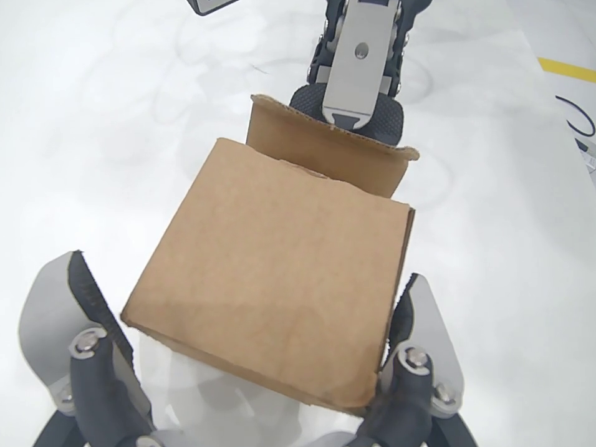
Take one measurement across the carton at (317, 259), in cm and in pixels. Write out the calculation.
Real size: about 8.4 cm
Opposite edges: (180, 205), (395, 290)
Size in pixels = sqrt((395 - 180)^2 + (290 - 205)^2) = 231 px
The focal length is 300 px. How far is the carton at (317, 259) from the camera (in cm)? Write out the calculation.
Depth = focal length * real size / size in pixels = 300 * 8.4 / 231 = 10.9 cm
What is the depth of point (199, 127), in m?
0.224
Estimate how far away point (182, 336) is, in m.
0.088
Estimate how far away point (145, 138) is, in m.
0.217
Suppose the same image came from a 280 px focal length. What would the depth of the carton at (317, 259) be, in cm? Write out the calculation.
Depth = focal length * real size / size in pixels = 280 * 8.4 / 231 = 10.2 cm
